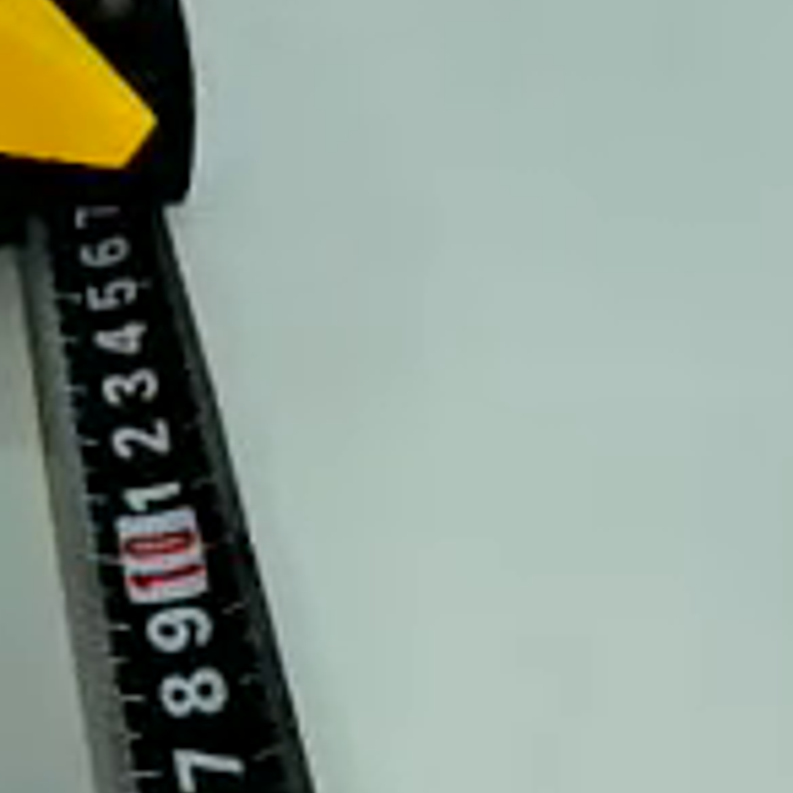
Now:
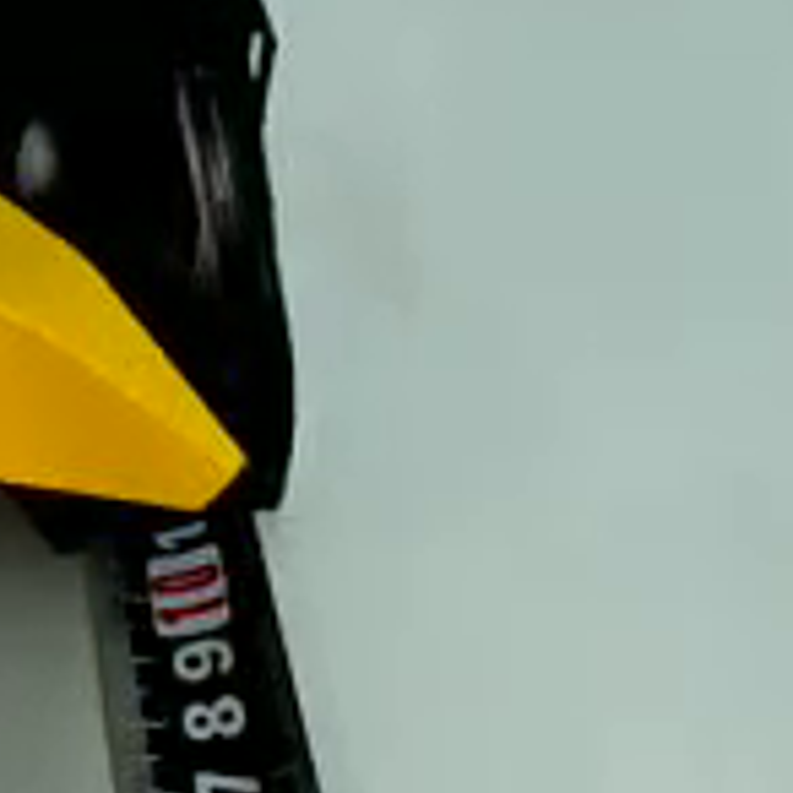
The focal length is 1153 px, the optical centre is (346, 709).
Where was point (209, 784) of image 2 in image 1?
[127, 395]
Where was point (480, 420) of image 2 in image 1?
[379, 157]
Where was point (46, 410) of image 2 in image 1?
out of view
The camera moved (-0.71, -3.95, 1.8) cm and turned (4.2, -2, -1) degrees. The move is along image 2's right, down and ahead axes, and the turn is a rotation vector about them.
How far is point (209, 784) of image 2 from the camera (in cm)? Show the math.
Same point in image 1: (127, 395)
Lens distortion: too large to triangulate
Depth by eye ≈ 13.1 cm
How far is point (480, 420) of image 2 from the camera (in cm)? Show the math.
Same point in image 1: (379, 157)
Lens distortion: too large to triangulate
Depth by eye ≈ 18.3 cm
